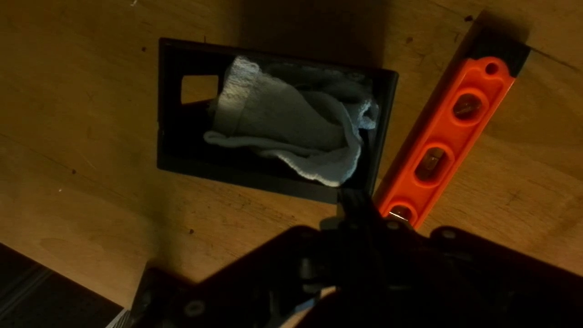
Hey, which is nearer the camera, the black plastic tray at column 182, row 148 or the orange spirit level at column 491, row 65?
black plastic tray
